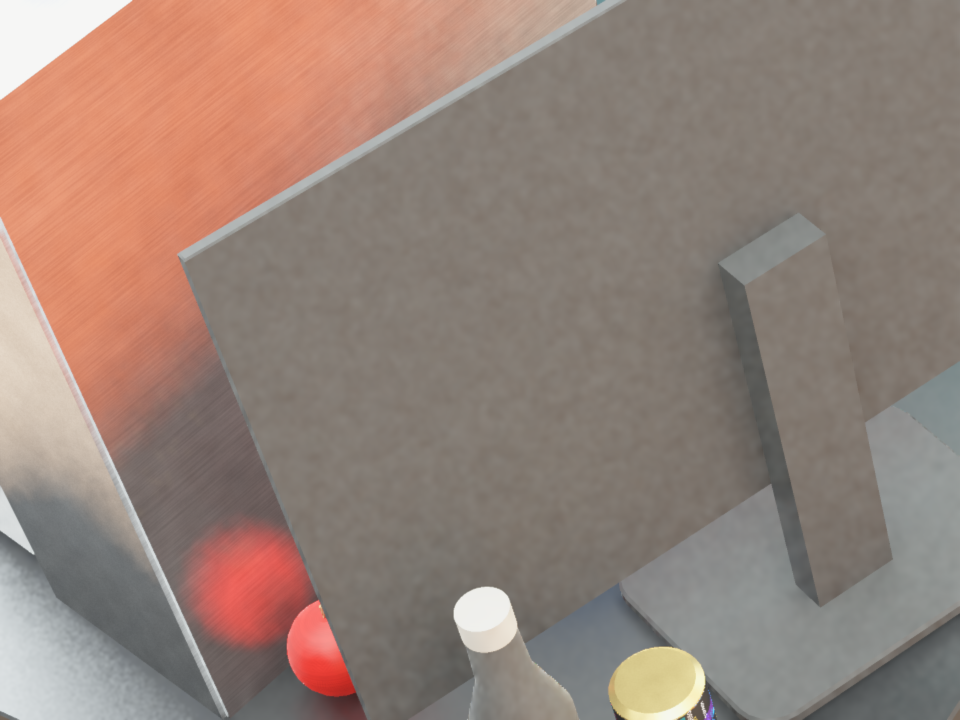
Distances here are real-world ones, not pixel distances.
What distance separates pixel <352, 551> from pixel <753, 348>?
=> 0.25 metres.
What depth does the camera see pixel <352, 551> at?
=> 1.62 metres.
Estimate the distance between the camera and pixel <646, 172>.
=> 1.59 metres.
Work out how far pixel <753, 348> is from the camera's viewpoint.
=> 1.68 metres.
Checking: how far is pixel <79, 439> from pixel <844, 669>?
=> 0.46 metres.
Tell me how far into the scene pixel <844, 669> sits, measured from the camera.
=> 1.79 metres.
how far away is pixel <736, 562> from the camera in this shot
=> 1.86 metres.
